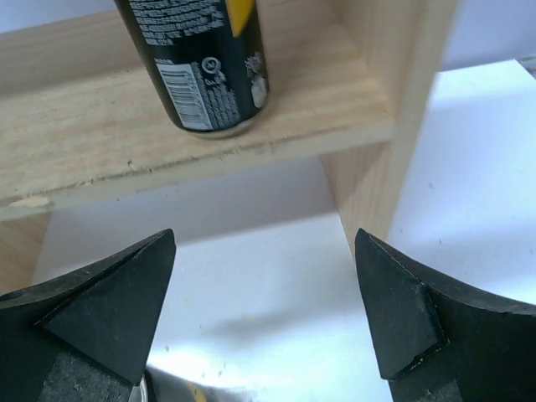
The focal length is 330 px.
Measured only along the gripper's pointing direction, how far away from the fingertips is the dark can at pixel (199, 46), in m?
0.045 m

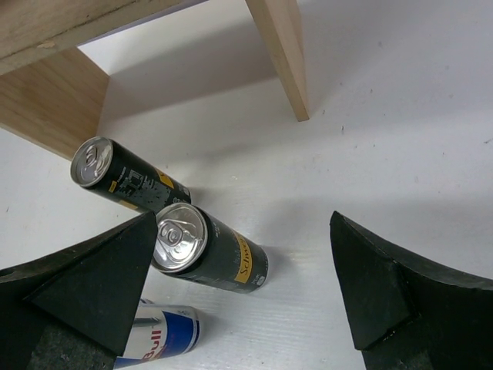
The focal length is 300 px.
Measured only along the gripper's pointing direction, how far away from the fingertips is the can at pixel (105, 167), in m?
0.111 m

